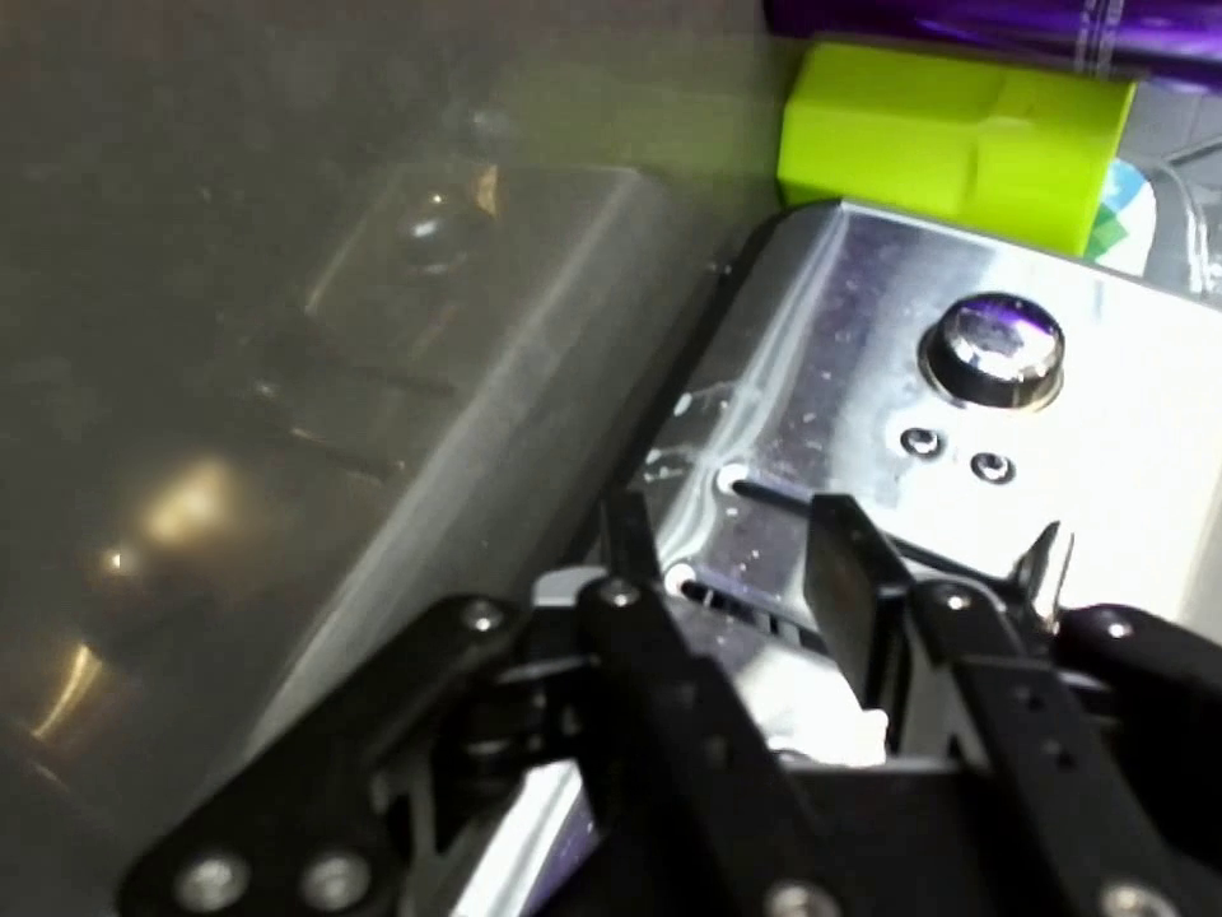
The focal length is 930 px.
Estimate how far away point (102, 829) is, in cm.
16.6
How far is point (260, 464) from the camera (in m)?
0.173
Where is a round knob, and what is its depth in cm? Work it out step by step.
Position in the image: (992, 352)
Edges: (986, 405), (1000, 294)
Size in the image = sqrt((1000 - 986)^2 + (405 - 294)^2) = 112 px
True size ≈ 3.4 cm
Distance = focal length * true size / size in the image = 930 * 3.4 / 112 = 28.2 cm
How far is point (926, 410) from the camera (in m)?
0.272
